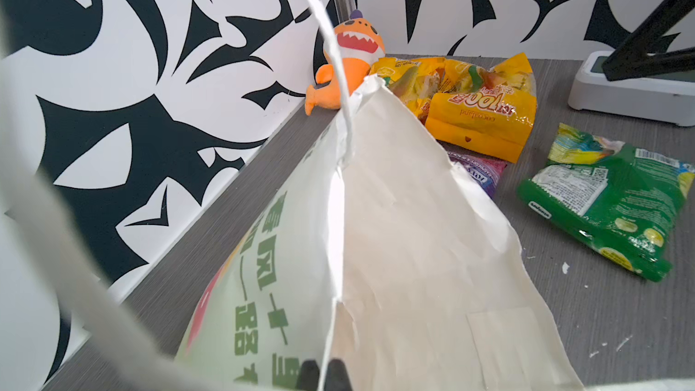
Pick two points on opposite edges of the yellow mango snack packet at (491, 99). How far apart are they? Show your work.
True size ≈ 15.1 cm
Edges: (439, 84), (535, 113)
Apparent size = sqrt((535 - 439)^2 + (113 - 84)^2) = 100 px
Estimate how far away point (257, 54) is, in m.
0.595
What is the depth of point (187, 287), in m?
0.448
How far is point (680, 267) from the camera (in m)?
0.292
